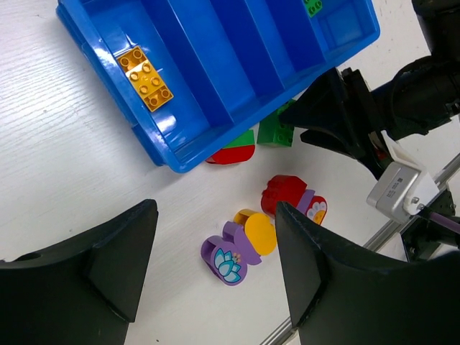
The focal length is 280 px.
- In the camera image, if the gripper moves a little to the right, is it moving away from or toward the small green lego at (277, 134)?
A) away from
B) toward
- B
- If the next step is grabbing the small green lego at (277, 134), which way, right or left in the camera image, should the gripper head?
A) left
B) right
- B
